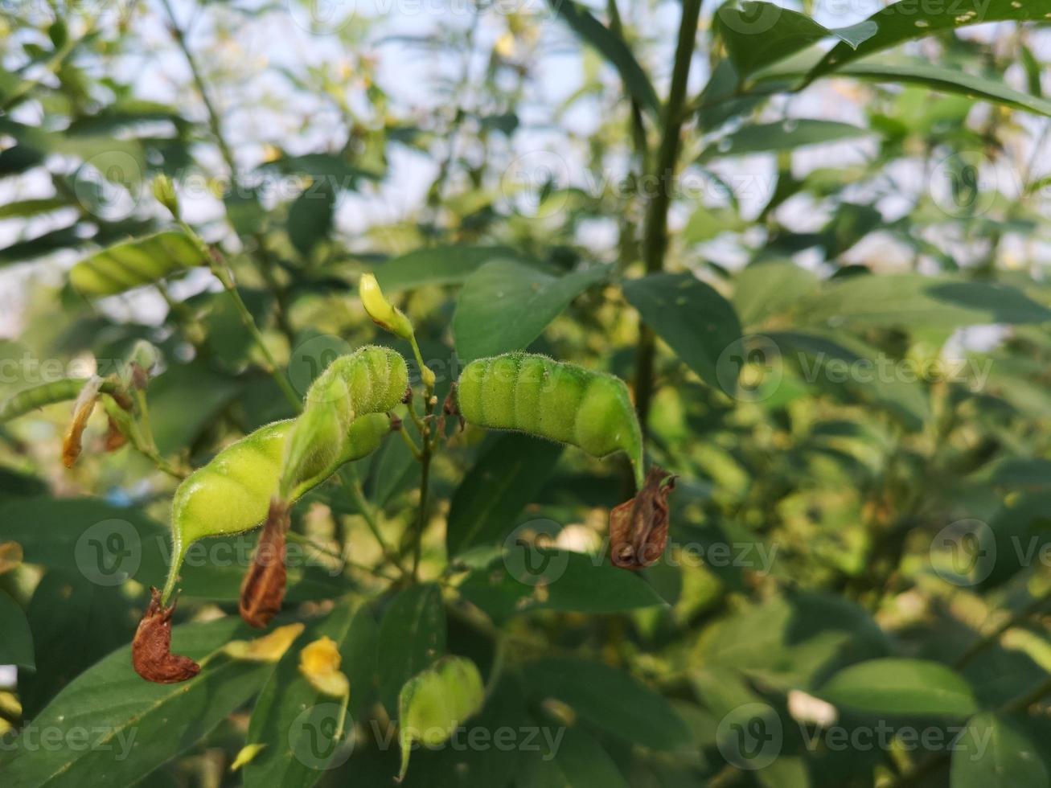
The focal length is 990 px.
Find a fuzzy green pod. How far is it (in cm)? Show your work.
Pixel: (252, 485)
Edge pixels: (171, 528), (379, 413)
Span in the image = sqrt((379 - 171)^2 + (528 - 413)^2) = 238 px
Real span: about 4.4 cm
Depth = focal length * real span / span in the image = 990 * 4.4 / 238 = 18.3 cm
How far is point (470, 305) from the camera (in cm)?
22.5
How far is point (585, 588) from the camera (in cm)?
23.5
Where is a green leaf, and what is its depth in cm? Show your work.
Pixel: (555, 585)
Edge pixels: (462, 583), (656, 592)
Span in the image = sqrt((656 - 462)^2 + (592 - 583)^2) = 194 px
Real span: about 4.6 cm
Depth = focal length * real span / span in the image = 990 * 4.6 / 194 = 23.5 cm
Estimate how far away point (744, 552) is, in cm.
34.2
